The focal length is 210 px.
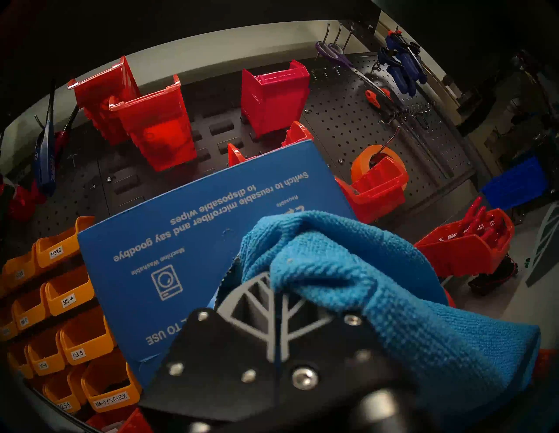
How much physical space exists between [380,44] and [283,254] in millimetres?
918

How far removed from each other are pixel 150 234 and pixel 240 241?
57mm

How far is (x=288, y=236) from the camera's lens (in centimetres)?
10.3

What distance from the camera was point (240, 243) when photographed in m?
0.136

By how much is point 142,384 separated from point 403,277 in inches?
6.60

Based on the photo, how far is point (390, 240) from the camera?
0.365 feet

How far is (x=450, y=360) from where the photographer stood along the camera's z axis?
60 mm

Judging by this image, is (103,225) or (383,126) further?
(383,126)

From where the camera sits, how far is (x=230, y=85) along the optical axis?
1.603 ft

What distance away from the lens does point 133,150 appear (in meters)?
0.399

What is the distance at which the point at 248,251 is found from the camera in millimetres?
114

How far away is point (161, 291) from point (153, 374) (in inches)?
2.01

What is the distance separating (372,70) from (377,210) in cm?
58.9

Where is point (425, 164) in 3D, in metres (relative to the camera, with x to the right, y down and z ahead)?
(0.377, -0.135, 0.508)

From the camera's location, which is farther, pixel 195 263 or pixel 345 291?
pixel 195 263

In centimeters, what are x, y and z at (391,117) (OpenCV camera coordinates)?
(29.0, -25.7, 51.0)

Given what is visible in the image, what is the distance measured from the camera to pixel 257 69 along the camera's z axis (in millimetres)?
521

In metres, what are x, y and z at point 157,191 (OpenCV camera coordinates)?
(-0.228, -0.049, 0.383)

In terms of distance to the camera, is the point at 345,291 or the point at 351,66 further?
the point at 351,66

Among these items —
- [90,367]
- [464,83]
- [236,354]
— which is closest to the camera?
[236,354]

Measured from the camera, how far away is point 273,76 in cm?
33.7

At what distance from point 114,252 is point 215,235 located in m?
0.064

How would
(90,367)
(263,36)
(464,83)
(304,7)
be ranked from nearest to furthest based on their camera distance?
(90,367)
(464,83)
(304,7)
(263,36)
